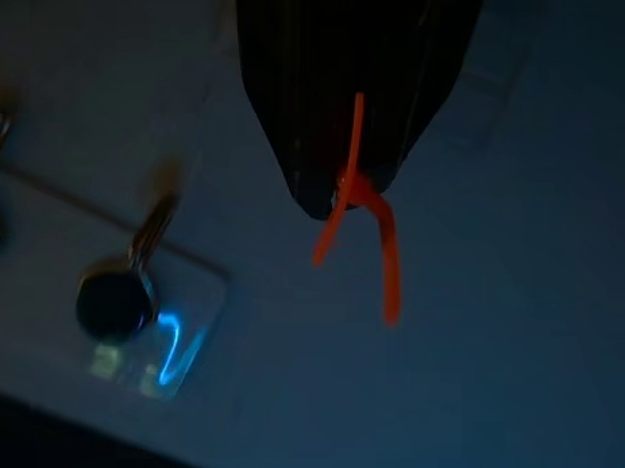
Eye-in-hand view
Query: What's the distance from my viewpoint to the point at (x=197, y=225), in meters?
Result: 0.149 m
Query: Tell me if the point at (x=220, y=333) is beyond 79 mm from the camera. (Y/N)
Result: Y
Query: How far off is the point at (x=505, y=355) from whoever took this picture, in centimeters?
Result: 17.4 cm
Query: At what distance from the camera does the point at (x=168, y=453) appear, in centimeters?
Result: 16.3 cm
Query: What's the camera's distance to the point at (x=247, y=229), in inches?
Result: 5.9 in
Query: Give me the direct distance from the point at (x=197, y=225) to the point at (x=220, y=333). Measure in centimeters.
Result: 3.3 cm
